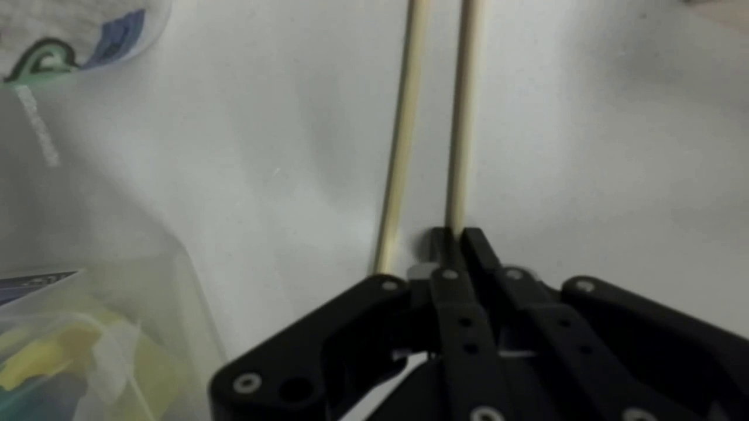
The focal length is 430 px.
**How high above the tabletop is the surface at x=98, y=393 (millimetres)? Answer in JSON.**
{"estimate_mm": 33}

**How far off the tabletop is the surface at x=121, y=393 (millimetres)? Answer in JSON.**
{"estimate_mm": 32}

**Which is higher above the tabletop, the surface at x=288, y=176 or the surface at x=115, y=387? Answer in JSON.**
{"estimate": "surface at x=115, y=387"}

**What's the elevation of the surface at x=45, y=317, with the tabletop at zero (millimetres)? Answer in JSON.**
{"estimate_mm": 33}

